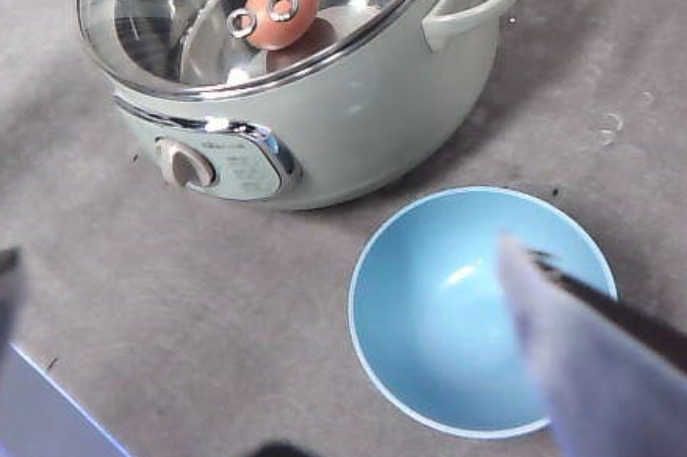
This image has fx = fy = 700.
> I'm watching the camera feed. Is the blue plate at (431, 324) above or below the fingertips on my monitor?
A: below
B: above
A
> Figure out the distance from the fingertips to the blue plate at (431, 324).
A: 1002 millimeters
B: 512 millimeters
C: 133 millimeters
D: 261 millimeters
D
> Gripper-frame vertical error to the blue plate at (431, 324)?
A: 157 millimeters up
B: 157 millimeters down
B
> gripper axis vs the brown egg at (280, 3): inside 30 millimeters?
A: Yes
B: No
A
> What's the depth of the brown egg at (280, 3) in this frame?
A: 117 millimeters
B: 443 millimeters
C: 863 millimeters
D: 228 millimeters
B
